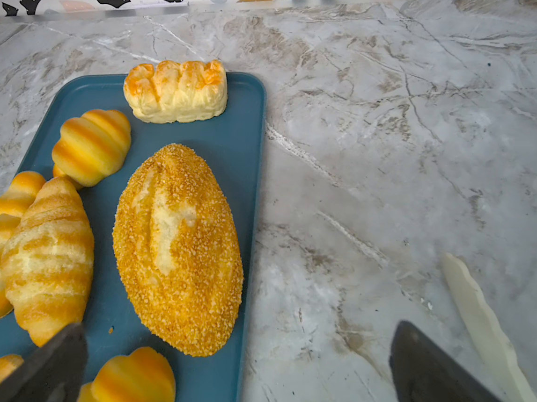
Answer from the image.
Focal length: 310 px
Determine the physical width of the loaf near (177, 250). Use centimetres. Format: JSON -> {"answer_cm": 9}
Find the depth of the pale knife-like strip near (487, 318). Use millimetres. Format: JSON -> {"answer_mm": 201}
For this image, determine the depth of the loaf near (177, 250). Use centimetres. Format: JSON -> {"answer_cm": 23}
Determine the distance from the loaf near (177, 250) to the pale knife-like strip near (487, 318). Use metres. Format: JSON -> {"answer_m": 0.21}
